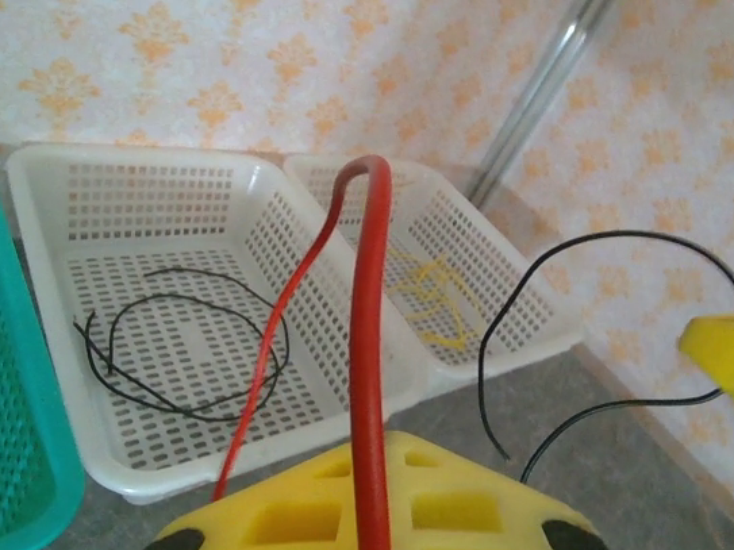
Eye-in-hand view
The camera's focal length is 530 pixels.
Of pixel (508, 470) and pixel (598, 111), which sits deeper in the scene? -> pixel (598, 111)
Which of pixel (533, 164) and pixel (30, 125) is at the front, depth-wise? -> pixel (30, 125)
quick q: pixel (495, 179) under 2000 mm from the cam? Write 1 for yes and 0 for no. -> 1
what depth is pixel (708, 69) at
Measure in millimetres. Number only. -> 643
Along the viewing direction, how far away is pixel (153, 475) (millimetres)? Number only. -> 303
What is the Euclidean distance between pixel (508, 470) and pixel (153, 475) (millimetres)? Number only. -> 374
